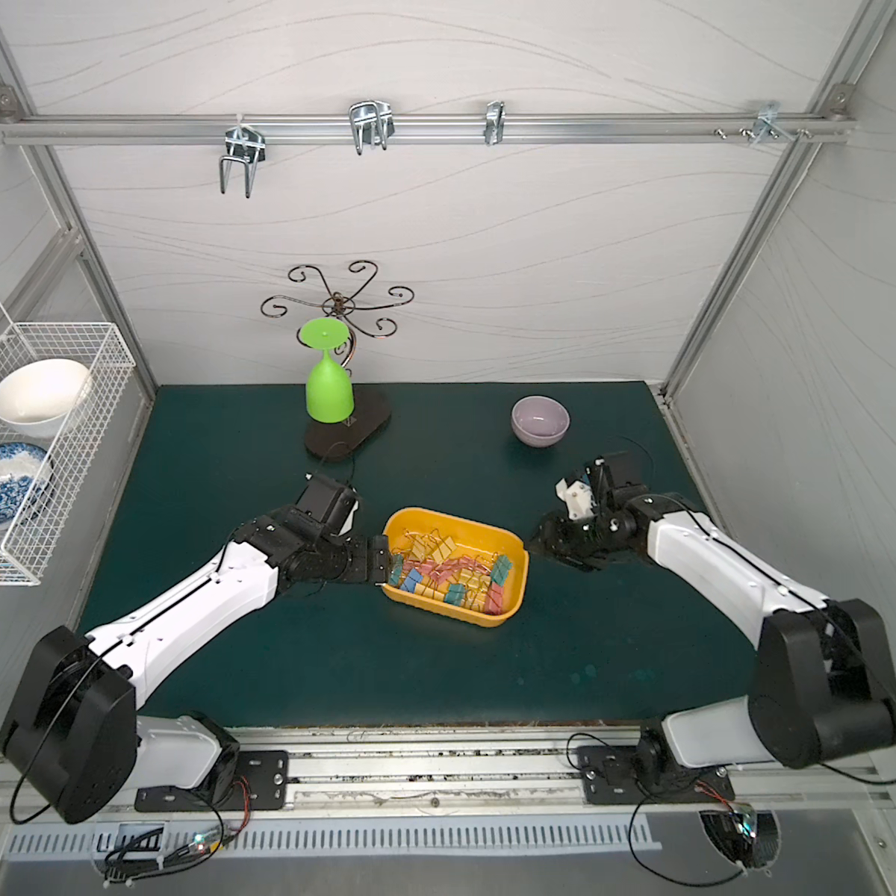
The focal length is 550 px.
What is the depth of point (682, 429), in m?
1.24
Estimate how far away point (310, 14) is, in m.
0.74
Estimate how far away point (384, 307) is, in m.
0.91
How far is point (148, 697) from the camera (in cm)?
45.0
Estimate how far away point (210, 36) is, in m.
0.76
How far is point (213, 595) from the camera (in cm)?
51.6
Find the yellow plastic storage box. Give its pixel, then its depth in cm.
(472, 572), 90.6 cm
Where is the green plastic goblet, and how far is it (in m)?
(330, 385), 0.914 m
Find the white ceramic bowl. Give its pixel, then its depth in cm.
(36, 405), 72.6 cm
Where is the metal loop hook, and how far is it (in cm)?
(372, 122), 78.4 cm
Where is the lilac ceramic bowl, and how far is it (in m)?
(537, 420), 1.145 m
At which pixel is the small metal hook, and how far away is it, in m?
(493, 132), 0.800 m
